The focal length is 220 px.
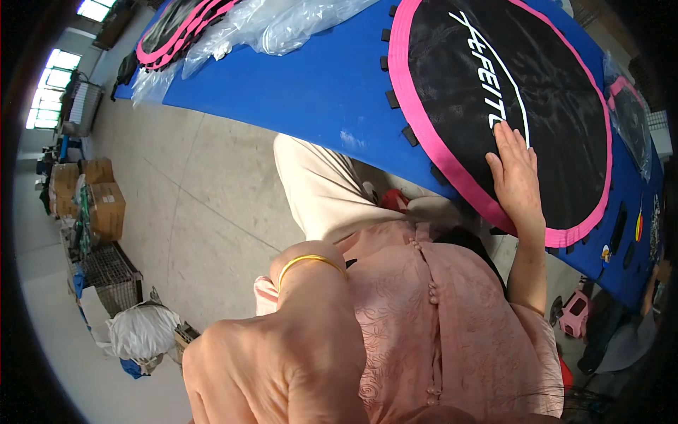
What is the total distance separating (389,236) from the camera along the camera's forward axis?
41.8 cm

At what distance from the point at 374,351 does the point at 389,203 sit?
808mm

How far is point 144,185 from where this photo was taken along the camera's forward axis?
5.249ft

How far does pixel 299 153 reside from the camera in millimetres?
488

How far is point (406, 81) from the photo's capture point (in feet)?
1.047

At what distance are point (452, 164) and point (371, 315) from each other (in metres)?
0.264

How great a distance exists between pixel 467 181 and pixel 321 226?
0.315 meters

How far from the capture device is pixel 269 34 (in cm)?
31.4

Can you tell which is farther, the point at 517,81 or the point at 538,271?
the point at 517,81

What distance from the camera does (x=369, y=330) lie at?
0.191 m

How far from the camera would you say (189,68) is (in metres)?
0.352

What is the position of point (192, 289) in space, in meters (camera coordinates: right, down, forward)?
(-1.181, 0.605, 1.268)

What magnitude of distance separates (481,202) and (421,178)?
115 millimetres

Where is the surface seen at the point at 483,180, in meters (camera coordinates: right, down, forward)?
(0.235, -0.051, 0.318)

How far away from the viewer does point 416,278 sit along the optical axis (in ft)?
0.814

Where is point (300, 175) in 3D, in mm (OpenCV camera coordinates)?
(-106, -79, 490)

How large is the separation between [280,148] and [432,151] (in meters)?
0.358

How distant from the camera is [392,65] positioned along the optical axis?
31.8 centimetres

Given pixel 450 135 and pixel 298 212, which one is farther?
pixel 298 212

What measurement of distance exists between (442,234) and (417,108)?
24.7 centimetres
